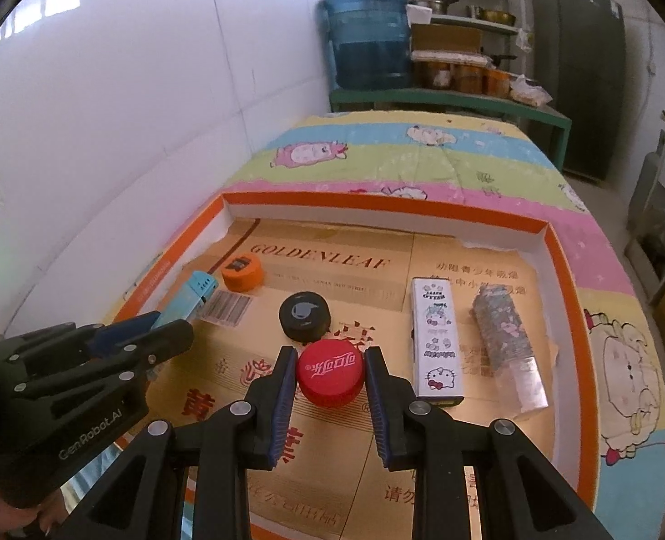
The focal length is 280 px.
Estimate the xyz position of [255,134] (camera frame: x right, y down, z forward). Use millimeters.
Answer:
(-136, -242, 446)

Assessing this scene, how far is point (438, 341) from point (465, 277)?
0.224ft

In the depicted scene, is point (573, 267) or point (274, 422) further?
point (573, 267)

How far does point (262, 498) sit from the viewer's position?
0.330ft

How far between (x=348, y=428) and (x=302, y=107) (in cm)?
68.9

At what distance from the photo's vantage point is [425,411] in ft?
0.234

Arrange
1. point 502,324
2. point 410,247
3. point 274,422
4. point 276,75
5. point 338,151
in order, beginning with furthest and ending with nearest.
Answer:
1. point 276,75
2. point 338,151
3. point 410,247
4. point 502,324
5. point 274,422

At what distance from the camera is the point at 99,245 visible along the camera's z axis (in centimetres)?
20.4

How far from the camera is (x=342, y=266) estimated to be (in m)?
0.205

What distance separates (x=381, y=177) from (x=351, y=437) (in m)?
0.270

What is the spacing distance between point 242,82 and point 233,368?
44.8 centimetres

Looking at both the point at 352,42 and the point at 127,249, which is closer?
the point at 127,249

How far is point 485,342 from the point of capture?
0.141 m

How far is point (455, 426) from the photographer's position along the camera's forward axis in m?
0.066

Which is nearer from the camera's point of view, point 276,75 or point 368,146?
point 368,146

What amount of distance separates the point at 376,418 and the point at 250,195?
22.9cm

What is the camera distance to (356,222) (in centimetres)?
23.4

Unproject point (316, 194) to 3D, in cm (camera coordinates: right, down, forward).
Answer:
(-1.3, -6.3, 23.1)

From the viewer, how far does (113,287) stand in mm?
224

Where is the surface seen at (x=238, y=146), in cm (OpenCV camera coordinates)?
(-15.1, -20.2, 40.7)

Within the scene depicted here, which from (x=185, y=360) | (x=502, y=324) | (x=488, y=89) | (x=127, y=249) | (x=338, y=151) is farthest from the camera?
(x=488, y=89)

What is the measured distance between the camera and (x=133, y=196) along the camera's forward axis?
0.239m

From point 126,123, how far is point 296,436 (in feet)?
1.060
